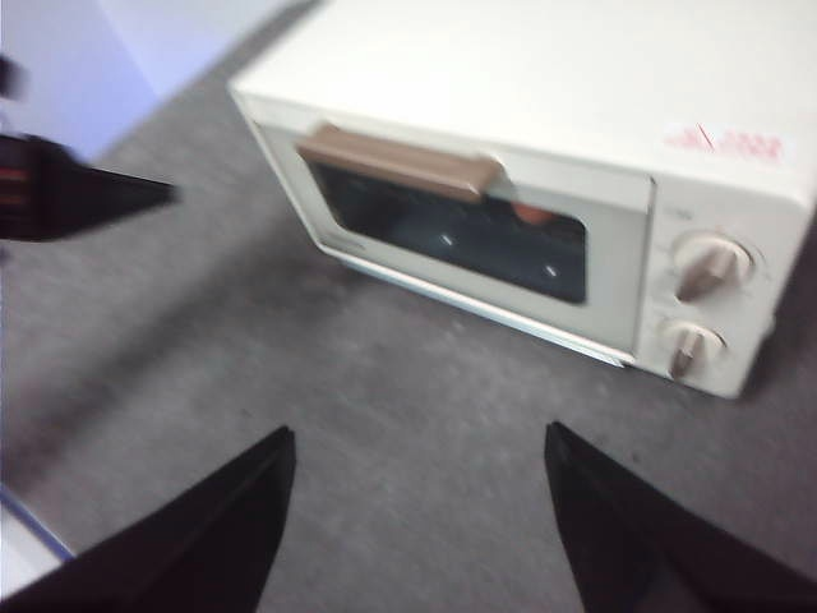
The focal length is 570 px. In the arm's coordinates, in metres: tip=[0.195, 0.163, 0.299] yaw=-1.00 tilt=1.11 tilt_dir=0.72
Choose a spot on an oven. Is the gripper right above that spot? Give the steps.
Oven: pixel (511, 77)
Spot straight below the gripper: below the picture
Error right in the picture: about 0.035 m
Error up in the picture: about 0.250 m
Picture right, in the arm's axes = (cos(yaw), sin(yaw)) = (cos(-1.00), sin(-1.00)) = (0.540, -0.841)
Picture up, in the arm's axes = (-sin(yaw), cos(yaw)) = (0.841, 0.540)
Move = error right * picture right + error up * picture up = 0.035 * (0.540, -0.841) + 0.250 * (0.841, 0.540) = (0.229, 0.106) m
New position = tip + move = (0.195, 0.163) + (0.229, 0.106) = (0.424, 0.269) m
Distance to move = sqrt(0.229^2 + 0.106^2) = 0.252 m
Lined up (within 0.02 m)? 0.252 >= 0.02, so no
